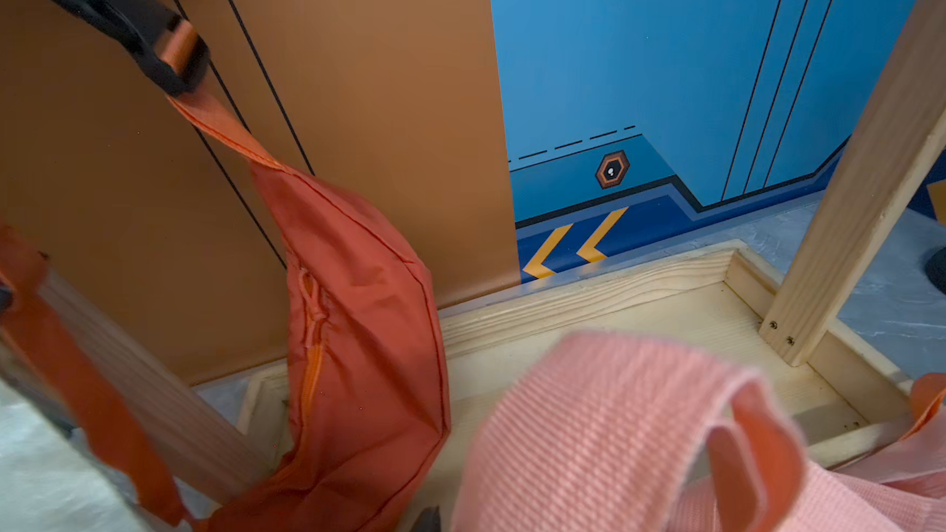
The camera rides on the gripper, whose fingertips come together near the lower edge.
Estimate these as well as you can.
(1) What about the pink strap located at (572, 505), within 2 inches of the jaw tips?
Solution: yes
